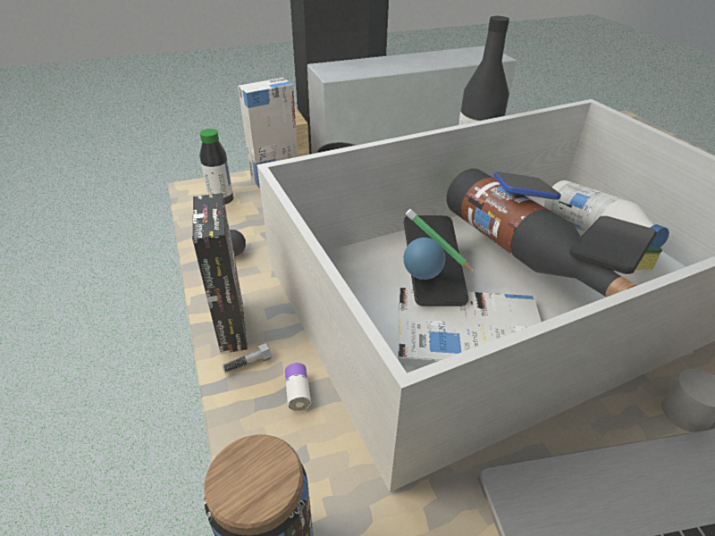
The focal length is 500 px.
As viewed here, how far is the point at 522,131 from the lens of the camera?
2.718 ft

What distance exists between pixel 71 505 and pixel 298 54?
1.81 metres

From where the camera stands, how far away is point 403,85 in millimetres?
2001

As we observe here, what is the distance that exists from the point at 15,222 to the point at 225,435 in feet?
7.76

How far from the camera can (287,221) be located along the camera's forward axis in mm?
596

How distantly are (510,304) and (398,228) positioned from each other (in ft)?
0.78

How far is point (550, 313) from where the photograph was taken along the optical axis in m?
0.70

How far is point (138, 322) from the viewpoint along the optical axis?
1.86 m

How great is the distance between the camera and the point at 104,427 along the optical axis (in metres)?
1.52

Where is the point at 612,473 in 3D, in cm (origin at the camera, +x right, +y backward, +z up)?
(25.9, -50.6, -20.9)

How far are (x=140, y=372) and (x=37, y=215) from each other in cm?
123.9

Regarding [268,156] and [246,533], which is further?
[268,156]

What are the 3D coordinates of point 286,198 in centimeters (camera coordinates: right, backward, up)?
(-8.6, -60.4, 8.4)

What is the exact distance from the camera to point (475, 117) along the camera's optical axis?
839mm

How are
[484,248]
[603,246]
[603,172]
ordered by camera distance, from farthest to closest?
[603,172], [484,248], [603,246]

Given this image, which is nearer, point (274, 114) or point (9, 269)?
point (274, 114)

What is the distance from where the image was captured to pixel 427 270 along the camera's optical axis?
653 mm
